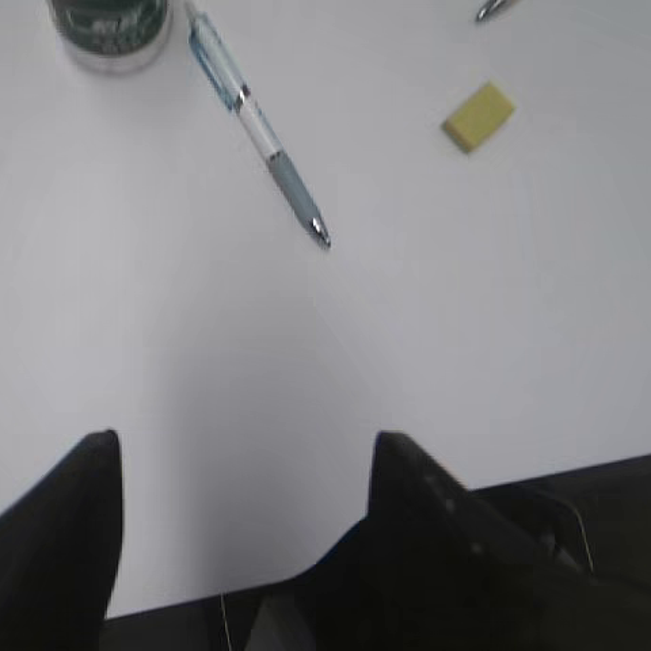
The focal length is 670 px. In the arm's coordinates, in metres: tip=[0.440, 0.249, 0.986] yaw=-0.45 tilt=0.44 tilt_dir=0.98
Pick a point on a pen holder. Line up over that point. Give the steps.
Pen holder: pixel (113, 37)
Where the gripper would land: (207, 398)
Offset right in the image: about -0.046 m
Offset up in the image: about 0.170 m
Image right, in the arm's axes = (cos(yaw), sin(yaw)) = (cos(-0.45), sin(-0.45)) = (0.900, -0.435)
Image up, in the arm's axes = (-sin(yaw), cos(yaw)) = (0.435, 0.900)
Move = offset right * image right + offset up * image up = -0.046 * (0.900, -0.435) + 0.170 * (0.435, 0.900) = (0.033, 0.173) m
Goal = tip + move = (0.440, 0.249) + (0.033, 0.173) = (0.473, 0.422) m
Length of the move = sqrt(0.033^2 + 0.173^2) = 0.176 m
Already lined up (within 0.02 m)? 0.176 >= 0.02, so no
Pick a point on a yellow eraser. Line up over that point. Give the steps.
Yellow eraser: pixel (480, 115)
Where the gripper would land: (207, 398)
Offset right in the image: about 0.142 m
Offset up in the image: about 0.151 m
Image right, in the arm's axes = (cos(yaw), sin(yaw)) = (cos(-0.45), sin(-0.45)) = (0.900, -0.435)
Image up, in the arm's axes = (-sin(yaw), cos(yaw)) = (0.435, 0.900)
Move = offset right * image right + offset up * image up = 0.142 * (0.900, -0.435) + 0.151 * (0.435, 0.900) = (0.193, 0.074) m
Goal = tip + move = (0.440, 0.249) + (0.193, 0.074) = (0.633, 0.323) m
Length of the move = sqrt(0.193^2 + 0.074^2) = 0.207 m
Already lined up (within 0.02 m)? 0.207 >= 0.02, so no
